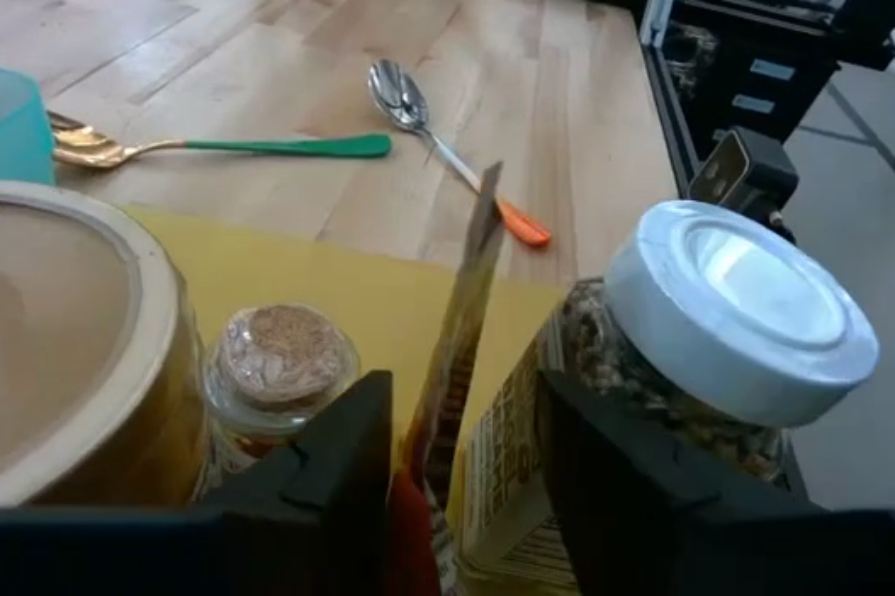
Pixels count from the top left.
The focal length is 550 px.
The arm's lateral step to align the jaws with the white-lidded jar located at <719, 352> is 3.4 cm right.
